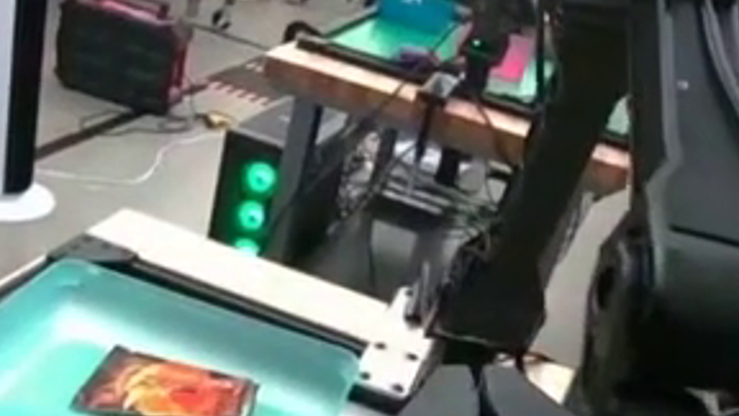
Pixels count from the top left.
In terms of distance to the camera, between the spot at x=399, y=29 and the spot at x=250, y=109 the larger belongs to the spot at x=250, y=109.
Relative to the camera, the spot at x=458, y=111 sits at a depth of 1.68 meters.
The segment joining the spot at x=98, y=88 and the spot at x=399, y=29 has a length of 1.95 meters.
